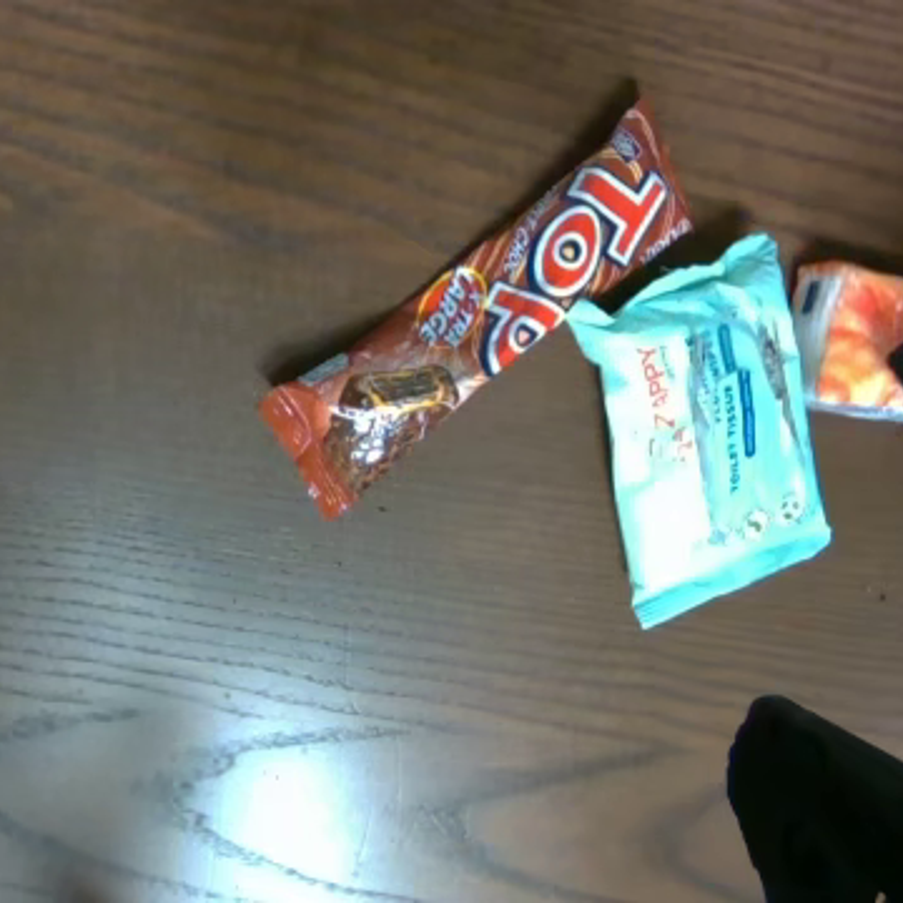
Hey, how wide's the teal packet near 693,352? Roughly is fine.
7 centimetres.
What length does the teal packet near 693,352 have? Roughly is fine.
12 centimetres.
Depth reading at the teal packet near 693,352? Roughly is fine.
28 centimetres.
